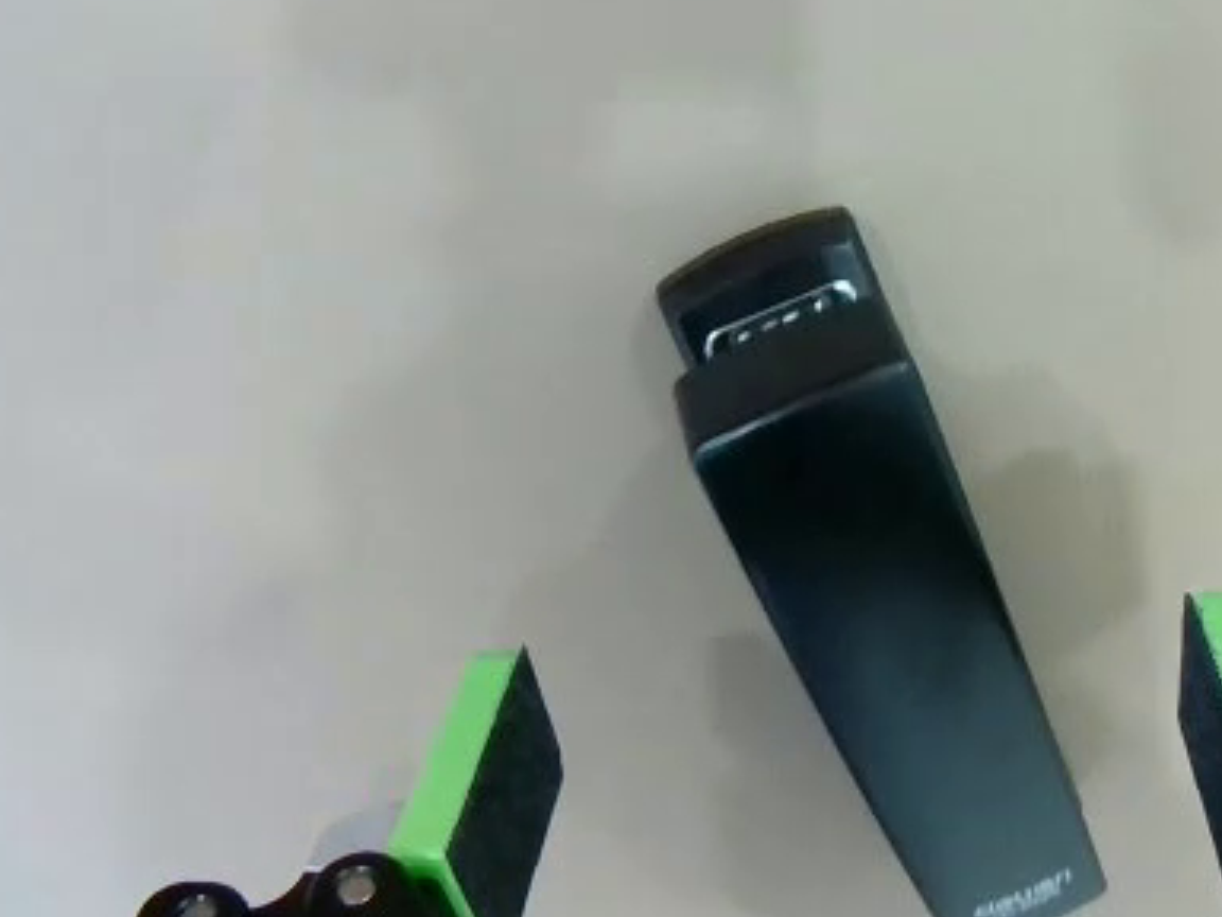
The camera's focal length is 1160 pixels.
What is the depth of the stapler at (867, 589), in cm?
13.5
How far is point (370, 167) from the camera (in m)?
0.174
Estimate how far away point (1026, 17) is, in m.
0.175
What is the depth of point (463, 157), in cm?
17.4
